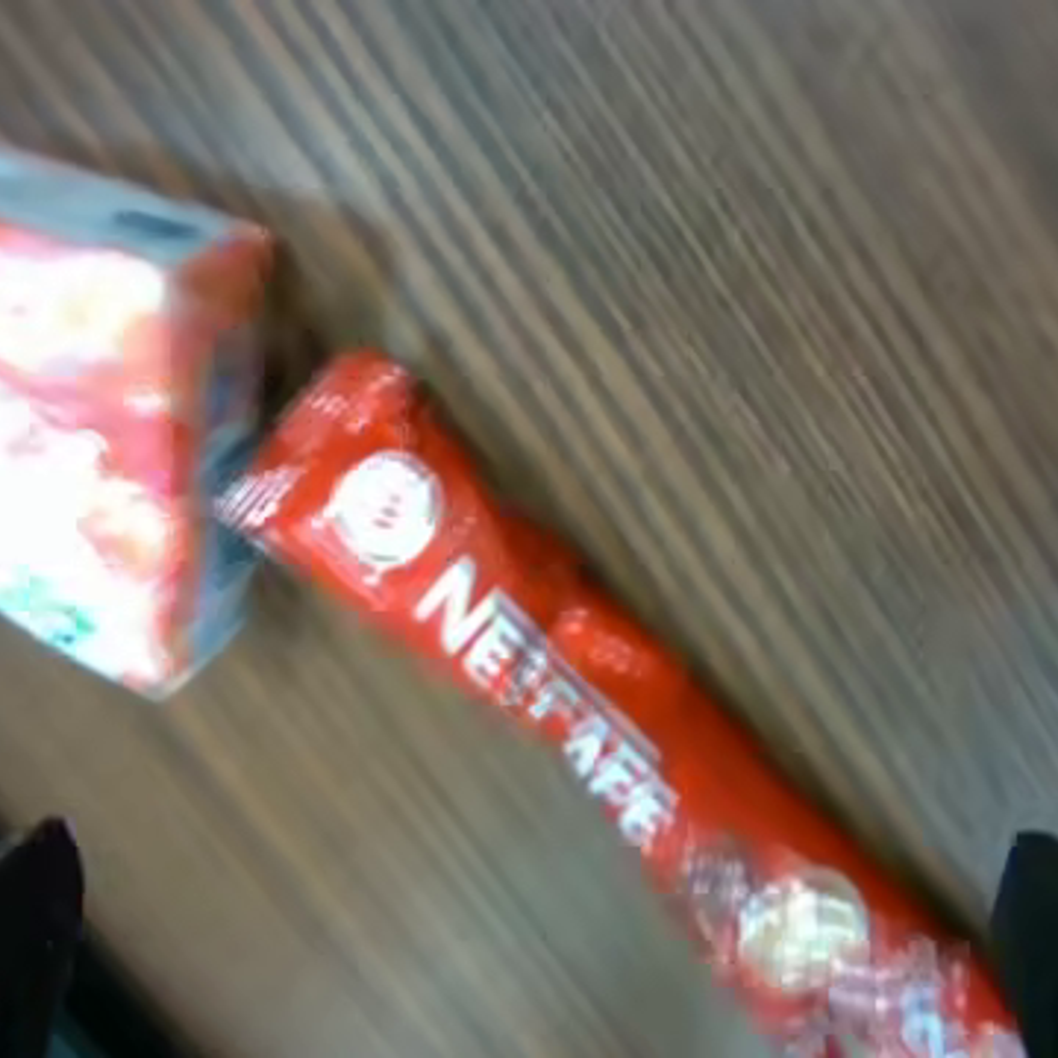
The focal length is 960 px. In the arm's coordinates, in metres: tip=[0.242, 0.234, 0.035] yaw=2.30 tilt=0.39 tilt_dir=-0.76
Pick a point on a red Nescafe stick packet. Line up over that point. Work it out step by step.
Red Nescafe stick packet: at (577, 739)
Spot straight below the gripper: (673, 626)
Gap right in the picture ≈ -0.010 m
Gap up in the picture ≈ -0.014 m
Picture right, in the arm's axes = (cos(yaw), sin(yaw)) = (cos(2.30), sin(2.30)) = (-0.666, 0.746)
Picture up, in the arm's axes = (-sin(yaw), cos(yaw)) = (-0.746, -0.666)
Move = gap right * picture right + gap up * picture up = -0.010 * (-0.666, 0.746) + (-0.014) * (-0.746, -0.666) = (0.017, 0.002) m
New position = tip + move = (0.242, 0.234) + (0.017, 0.002) = (0.259, 0.236) m
Distance to move = sqrt(0.017^2 + 0.002^2) = 0.017 m
Already lined up (within 0.02 m)? 0.017 < 0.02, so yes
